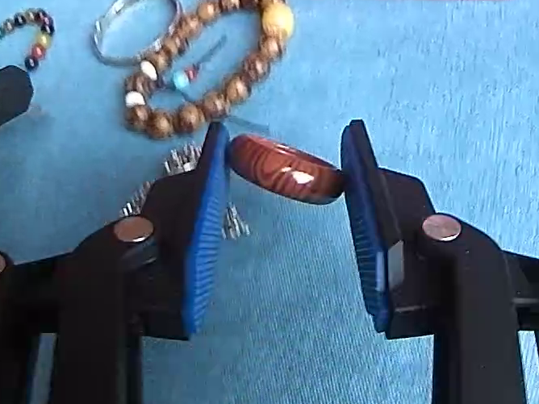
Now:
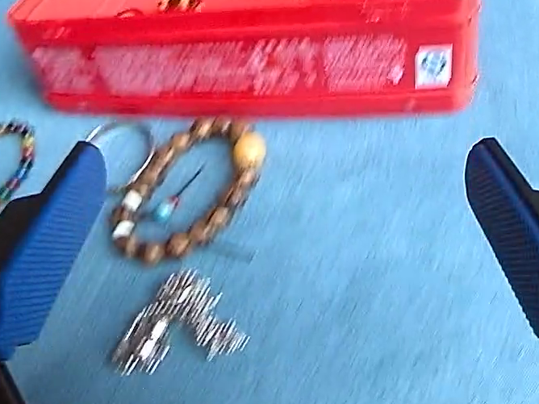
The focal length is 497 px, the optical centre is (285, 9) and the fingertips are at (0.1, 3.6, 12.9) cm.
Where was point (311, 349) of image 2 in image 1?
[319, 241]
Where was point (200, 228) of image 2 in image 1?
[213, 100]
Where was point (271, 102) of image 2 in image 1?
out of view
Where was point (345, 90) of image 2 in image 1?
out of view
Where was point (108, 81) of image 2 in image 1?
out of view
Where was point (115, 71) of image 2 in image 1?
out of view
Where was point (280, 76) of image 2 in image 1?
out of view
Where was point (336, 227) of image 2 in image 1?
[363, 106]
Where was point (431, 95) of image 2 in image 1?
out of view
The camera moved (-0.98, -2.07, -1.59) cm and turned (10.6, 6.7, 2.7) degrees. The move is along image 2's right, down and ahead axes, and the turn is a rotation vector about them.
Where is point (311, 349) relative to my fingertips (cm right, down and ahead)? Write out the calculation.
Same point in image 1: (319, 241)
Lens distortion: significant, but it mostly cancels in the depth
Corrected for the turn = (319, 241) rotated by (-10.6, -6.7, -2.7) degrees = (276, 364)
Shift in x = 276 - 311 = -35 px
Pixels from centre = 276 - 285 = -9 px
Depth = (focal length × move right - pixels from centre × move ahead) / shift = (497 × (-0.98) - (-9) × (-1.59)) / (-35) = (-487.06 - 14.31) / (-35) = -501.37 / (-35) = 14.3 cm
Right of the camera ≈ 0.9 cm
Down from the camera ≈ 11.8 cm
From the fingertips = (right, down, depth) - fingertips = (0.9, 11.8, 14.3) - (0.1, 3.6, 12.9) = (0.8, 8.2, 1.4) cm
Would closing now pinch that exact spot? no
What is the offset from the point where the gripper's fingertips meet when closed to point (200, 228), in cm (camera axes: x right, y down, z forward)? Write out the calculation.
Same point in image 1: (213, 100)
Lens distortion: too large to triangulate
Estimated depth ≈ 18.6 cm
Right of the camera ≈ -3.5 cm
Down from the camera ≈ 8.9 cm
From the fingertips = (right, down, depth) - fingertips = (-3.5, 8.9, 18.6) - (0.1, 3.6, 12.9) = (-3.6, 5.3, 5.7) cm
Would closing now pinch that exact spot? no
